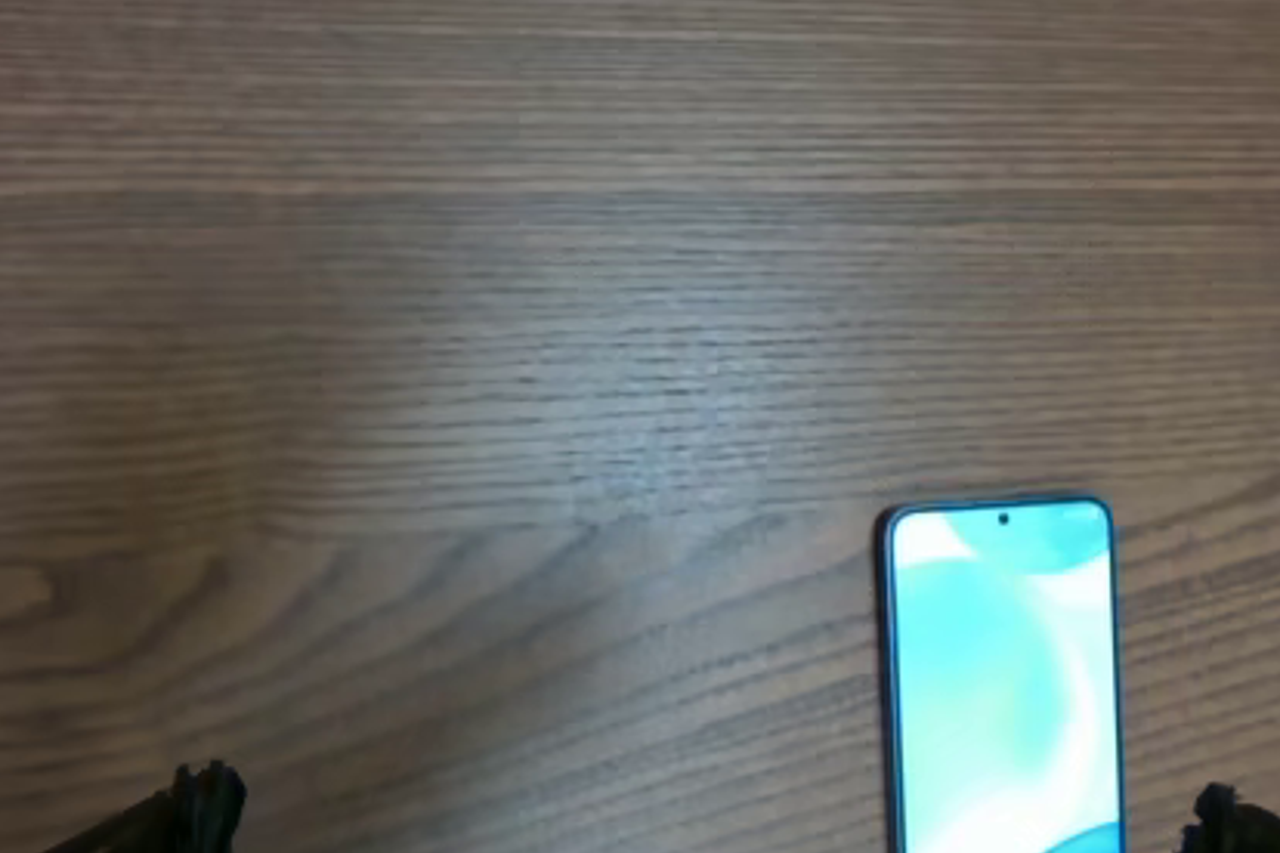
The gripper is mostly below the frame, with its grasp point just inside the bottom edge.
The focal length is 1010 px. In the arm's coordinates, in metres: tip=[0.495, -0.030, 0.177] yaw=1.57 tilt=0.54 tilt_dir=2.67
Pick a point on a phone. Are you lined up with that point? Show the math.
Phone: pixel (997, 570)
Spot straight below the gripper: (535, 626)
Offset right in the picture ≈ 0.133 m
Offset up in the picture ≈ 0.015 m
Picture right, in the arm's axes = (cos(yaw), sin(yaw)) = (cos(1.57), sin(1.57)) = (0.001, 1.000)
Picture up, in the arm's axes = (-sin(yaw), cos(yaw)) = (-1.000, 0.001)
Move = offset right × picture right + offset up × picture up = 0.133 × (0.001, 1.000) + 0.015 × (-1.000, 0.001) = (-0.015, 0.133) m
New position = tip + move = (0.495, -0.030) + (-0.015, 0.133) = (0.480, 0.103) m
Distance to move = √((-0.015)² + 0.133²) = 0.134 m
Lined up (within 0.02 m)? 0.134 ≥ 0.02, so no
